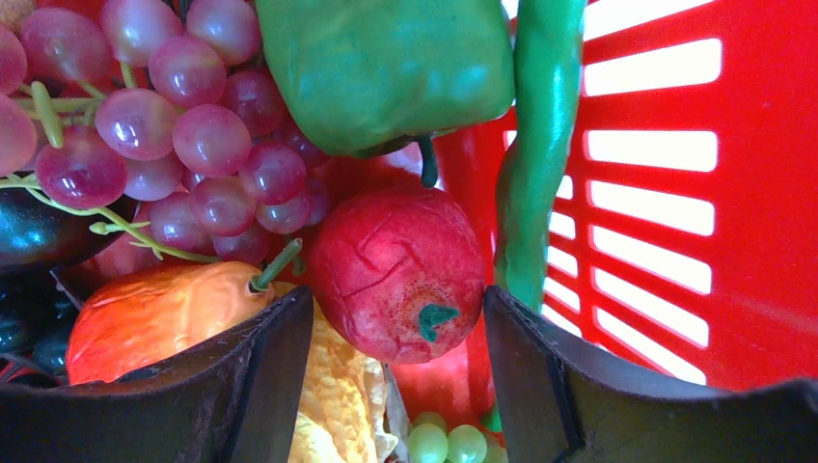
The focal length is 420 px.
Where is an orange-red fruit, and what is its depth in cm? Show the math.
Location: (159, 309)
Opposite edges: (68, 350), (280, 261)
Size in pixels = sqrt((280 - 68)^2 + (350 - 261)^2) = 230 px
Physical size ≈ 6.6 cm
Depth = focal length * physical size / size in pixels = 420 * 6.6 / 230 = 12.1 cm
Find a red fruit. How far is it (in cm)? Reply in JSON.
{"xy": [386, 246], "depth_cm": 12.4}
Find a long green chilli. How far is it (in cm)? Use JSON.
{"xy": [541, 145], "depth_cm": 11.4}
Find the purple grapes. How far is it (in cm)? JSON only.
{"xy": [174, 125], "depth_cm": 10.7}
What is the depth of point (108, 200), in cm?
10.7
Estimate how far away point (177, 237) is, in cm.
12.5
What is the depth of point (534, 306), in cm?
14.8
